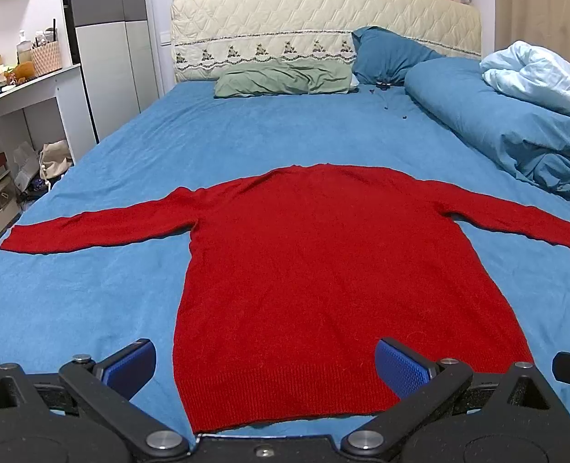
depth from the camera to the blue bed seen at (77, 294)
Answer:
around 33.7 centimetres
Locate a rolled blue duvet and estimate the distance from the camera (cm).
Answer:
(516, 138), 64.7 centimetres
